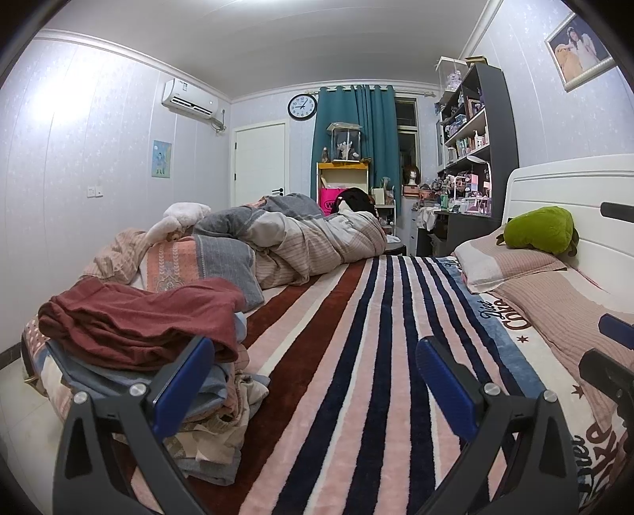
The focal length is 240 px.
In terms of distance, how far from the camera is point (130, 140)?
1609 millimetres

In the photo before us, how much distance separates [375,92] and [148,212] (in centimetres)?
307.7

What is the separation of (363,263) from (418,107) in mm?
2751

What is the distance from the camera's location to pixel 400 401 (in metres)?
0.33

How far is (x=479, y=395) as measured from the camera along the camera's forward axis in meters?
0.06

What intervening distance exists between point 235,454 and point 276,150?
350.3cm

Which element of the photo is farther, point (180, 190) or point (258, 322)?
point (180, 190)

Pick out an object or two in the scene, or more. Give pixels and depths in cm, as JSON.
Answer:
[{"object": "striped blanket", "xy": [357, 357], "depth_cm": 46.1}]

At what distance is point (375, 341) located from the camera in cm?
51.8

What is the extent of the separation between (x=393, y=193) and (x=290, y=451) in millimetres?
2944

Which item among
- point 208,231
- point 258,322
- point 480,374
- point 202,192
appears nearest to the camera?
point 480,374

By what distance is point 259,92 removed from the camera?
2.90 m

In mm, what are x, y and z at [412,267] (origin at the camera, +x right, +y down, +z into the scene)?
(495, 4, 1149)

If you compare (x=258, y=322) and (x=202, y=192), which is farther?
(x=202, y=192)

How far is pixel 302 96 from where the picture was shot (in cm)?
282.3

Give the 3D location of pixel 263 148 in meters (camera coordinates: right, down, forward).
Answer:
(-0.724, -1.707, 3.176)

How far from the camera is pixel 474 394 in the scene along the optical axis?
0.211 feet

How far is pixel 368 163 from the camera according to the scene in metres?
2.70
